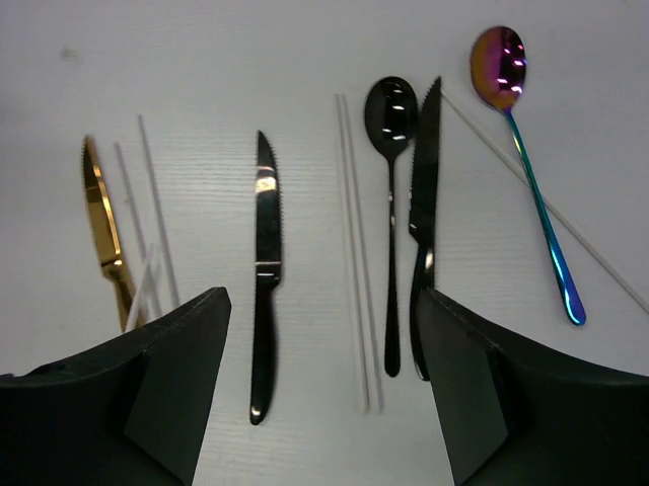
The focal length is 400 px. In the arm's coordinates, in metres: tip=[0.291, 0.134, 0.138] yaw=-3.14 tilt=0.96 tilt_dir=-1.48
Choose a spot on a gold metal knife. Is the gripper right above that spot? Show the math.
Gold metal knife: pixel (114, 265)
Spot straight below the gripper: (348, 290)
Gap right in the picture ~ -0.182 m
Gap up in the picture ~ 0.019 m
Picture right, in the arm's axes = (cos(yaw), sin(yaw)) = (cos(-3.14), sin(-3.14)) = (-1.000, -0.002)
Picture up, in the arm's axes = (-sin(yaw), cos(yaw)) = (0.002, -1.000)
Move = gap right * picture right + gap up * picture up = -0.182 * (-1.000, -0.002) + 0.019 * (0.002, -1.000) = (0.182, -0.019) m
Goal = tip + move = (0.291, 0.134) + (0.182, -0.019) = (0.473, 0.115) m
Distance to move = sqrt(0.182**2 + (-0.019)**2) = 0.183 m
Lined up (within 0.02 m)? 0.183 >= 0.02, so no
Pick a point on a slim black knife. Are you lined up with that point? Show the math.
Slim black knife: pixel (427, 147)
Spot straight below the gripper: (348, 290)
Gap right in the picture ~ 0.058 m
Gap up in the picture ~ 0.101 m
Picture right, in the arm's axes = (cos(yaw), sin(yaw)) = (cos(-3.14), sin(-3.14)) = (-1.000, -0.002)
Picture up, in the arm's axes = (-sin(yaw), cos(yaw)) = (0.002, -1.000)
Move = gap right * picture right + gap up * picture up = 0.058 * (-1.000, -0.002) + 0.101 * (0.002, -1.000) = (-0.058, -0.101) m
Goal = tip + move = (0.291, 0.134) + (-0.058, -0.101) = (0.233, 0.033) m
Distance to move = sqrt((-0.058)**2 + (-0.101)**2) = 0.116 m
Lined up (within 0.02 m)? 0.116 >= 0.02, so no
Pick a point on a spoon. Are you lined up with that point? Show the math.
Spoon: pixel (390, 103)
Spot straight below the gripper: (348, 290)
Gap right in the picture ~ 0.032 m
Gap up in the picture ~ 0.128 m
Picture right, in the arm's axes = (cos(yaw), sin(yaw)) = (cos(-3.14), sin(-3.14)) = (-1.000, -0.002)
Picture up, in the arm's axes = (-sin(yaw), cos(yaw)) = (0.002, -1.000)
Move = gap right * picture right + gap up * picture up = 0.032 * (-1.000, -0.002) + 0.128 * (0.002, -1.000) = (-0.032, -0.128) m
Goal = tip + move = (0.291, 0.134) + (-0.032, -0.128) = (0.259, 0.006) m
Distance to move = sqrt((-0.032)**2 + (-0.128)**2) = 0.132 m
Lined up (within 0.02 m)? 0.132 >= 0.02, so no
